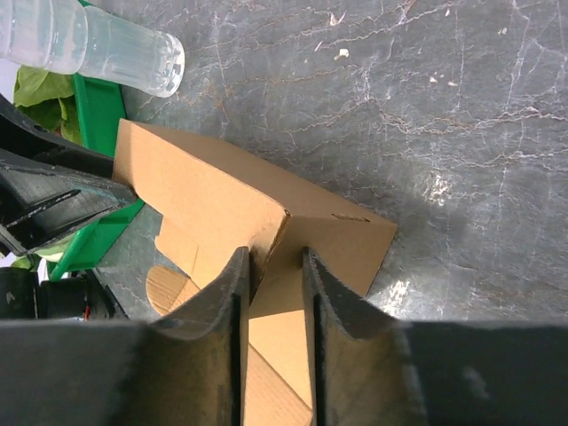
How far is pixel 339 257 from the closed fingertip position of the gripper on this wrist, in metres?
0.032

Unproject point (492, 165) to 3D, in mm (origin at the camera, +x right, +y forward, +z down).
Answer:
(98, 160, -22)

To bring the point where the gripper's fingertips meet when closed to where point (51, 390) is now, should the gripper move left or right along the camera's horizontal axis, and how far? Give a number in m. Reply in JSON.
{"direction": "left", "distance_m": 0.018}

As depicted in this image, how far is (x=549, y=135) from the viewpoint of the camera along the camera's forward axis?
0.145 metres

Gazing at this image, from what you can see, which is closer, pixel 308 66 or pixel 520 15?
pixel 520 15

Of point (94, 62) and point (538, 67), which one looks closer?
point (538, 67)

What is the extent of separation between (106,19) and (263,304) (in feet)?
0.985

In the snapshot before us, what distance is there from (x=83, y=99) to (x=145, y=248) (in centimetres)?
19.2

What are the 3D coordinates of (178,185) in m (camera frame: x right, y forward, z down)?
(-0.055, 0.184, -0.015)

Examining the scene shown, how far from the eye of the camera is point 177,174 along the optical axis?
0.186m

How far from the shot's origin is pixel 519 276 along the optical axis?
0.501ft

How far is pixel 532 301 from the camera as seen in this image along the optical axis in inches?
5.88

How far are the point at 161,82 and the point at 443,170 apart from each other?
0.294 m

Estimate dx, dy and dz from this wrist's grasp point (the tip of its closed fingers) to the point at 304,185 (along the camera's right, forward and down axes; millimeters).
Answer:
(15, 55, -35)

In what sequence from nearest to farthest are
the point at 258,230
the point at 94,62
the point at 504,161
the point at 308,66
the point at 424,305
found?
the point at 258,230 < the point at 504,161 < the point at 424,305 < the point at 308,66 < the point at 94,62

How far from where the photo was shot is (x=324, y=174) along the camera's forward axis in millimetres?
230

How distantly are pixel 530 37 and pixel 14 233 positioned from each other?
309 millimetres

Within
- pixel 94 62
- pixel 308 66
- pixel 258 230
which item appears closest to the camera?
pixel 258 230

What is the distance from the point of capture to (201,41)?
335 millimetres

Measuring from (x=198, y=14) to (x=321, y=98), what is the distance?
0.195 m

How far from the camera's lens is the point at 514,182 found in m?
0.154

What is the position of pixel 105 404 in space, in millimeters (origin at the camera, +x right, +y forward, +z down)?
(-15, 29, 16)

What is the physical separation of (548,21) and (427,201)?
91 mm

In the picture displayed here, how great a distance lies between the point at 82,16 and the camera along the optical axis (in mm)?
285

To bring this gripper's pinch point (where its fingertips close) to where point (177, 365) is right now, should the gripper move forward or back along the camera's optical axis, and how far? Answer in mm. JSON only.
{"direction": "back", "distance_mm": 106}

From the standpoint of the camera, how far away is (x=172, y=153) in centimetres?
18.9

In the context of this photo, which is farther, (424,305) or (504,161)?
(424,305)
